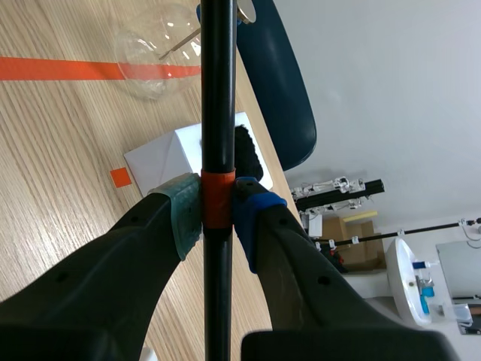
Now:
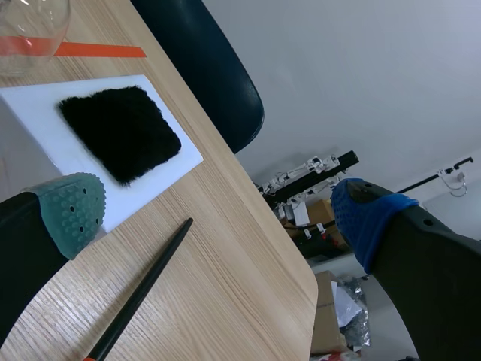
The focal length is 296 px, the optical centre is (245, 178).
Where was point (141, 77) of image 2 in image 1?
[244, 115]
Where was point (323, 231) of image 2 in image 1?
[333, 248]
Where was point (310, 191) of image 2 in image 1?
[330, 207]
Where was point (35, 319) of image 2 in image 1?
hidden
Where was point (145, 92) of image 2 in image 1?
[247, 130]
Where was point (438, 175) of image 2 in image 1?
[459, 224]
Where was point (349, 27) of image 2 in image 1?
[409, 66]
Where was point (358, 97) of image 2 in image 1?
[399, 131]
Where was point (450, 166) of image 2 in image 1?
[472, 219]
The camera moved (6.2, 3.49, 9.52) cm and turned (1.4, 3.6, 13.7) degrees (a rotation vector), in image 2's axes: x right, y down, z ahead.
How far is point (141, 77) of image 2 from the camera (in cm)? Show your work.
Same point in image 1: (244, 115)
Lens distortion: small
With the camera's turn undone = (244, 115) rotated by (-1.4, -3.6, -13.7) degrees = (212, 126)
Shift in x = 212 - 141 = 71 px
Pixels from centre = 212 - 245 = -33 px
Depth = (focal length * move right - pixels from centre * move ahead) / shift = (296 * 6.2 - (-33) * 9.52) / 71 = (1835.2 - (-314.16)) / 71 = 2149.36 / 71 = 30.3 cm
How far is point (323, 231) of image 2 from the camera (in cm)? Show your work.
Same point in image 1: (333, 248)
Lens distortion: small
With the camera's turn undone = (333, 248) rotated by (-1.4, -3.6, -13.7) degrees = (328, 234)
Shift in x = 328 - 323 = 5 px, too small to triangulate
Estimated depth: about 209.0 cm
